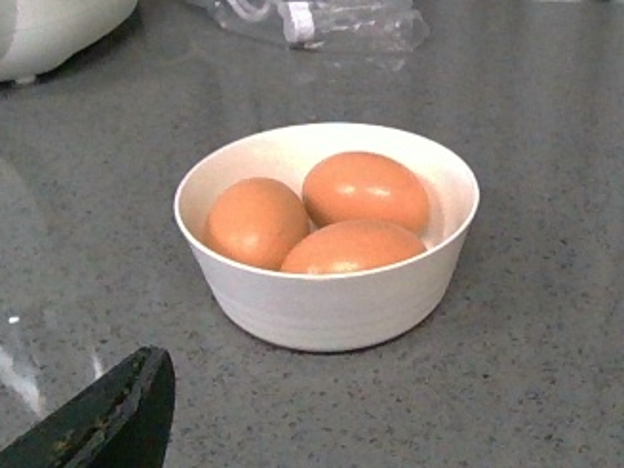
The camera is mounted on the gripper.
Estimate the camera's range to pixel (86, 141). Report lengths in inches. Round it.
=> 18
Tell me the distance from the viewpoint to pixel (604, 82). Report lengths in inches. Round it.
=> 20
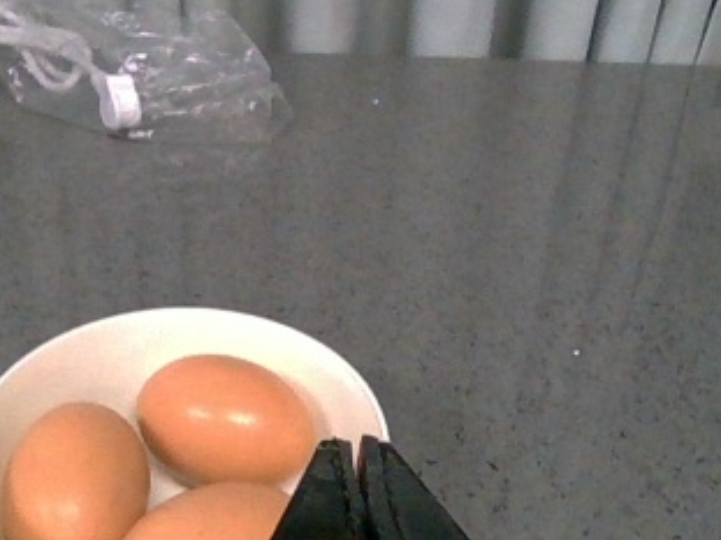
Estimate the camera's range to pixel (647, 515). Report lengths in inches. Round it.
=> 12
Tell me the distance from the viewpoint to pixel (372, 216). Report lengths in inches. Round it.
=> 18
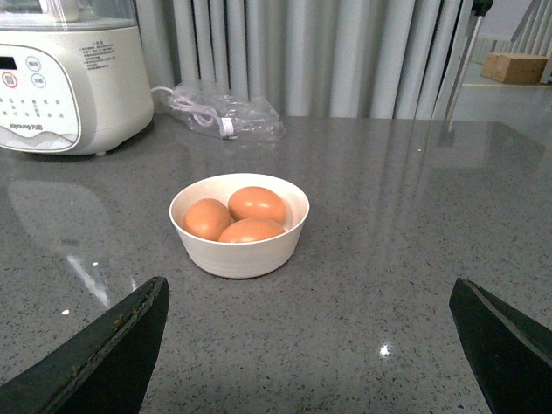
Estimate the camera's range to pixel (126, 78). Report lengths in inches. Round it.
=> 19
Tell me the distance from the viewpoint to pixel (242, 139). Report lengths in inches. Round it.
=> 23
